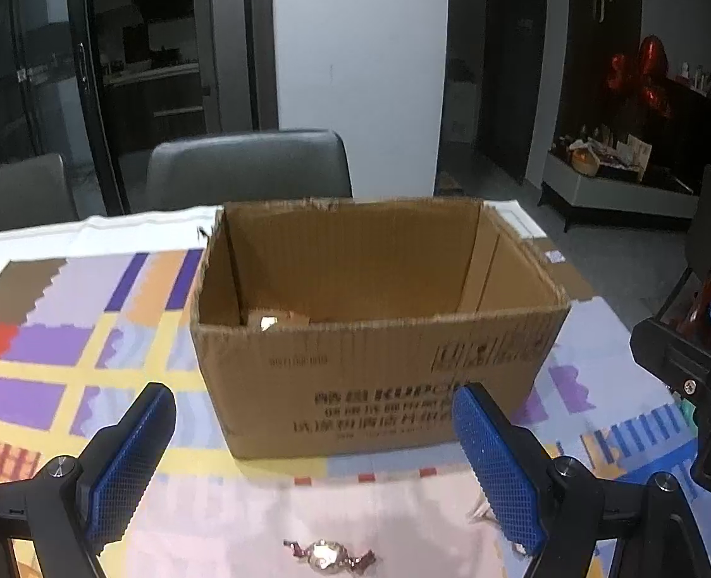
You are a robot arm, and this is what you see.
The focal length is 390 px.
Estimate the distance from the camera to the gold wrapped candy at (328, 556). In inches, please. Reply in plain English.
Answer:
The distance from the camera to the gold wrapped candy at (328, 556) comes out to 8.5 in.
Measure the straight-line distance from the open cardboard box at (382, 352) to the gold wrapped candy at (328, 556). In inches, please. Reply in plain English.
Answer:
A straight line from the open cardboard box at (382, 352) to the gold wrapped candy at (328, 556) would be 5.8 in long.
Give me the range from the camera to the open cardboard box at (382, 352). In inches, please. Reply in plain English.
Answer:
The scene depth at the open cardboard box at (382, 352) is 8.4 in.
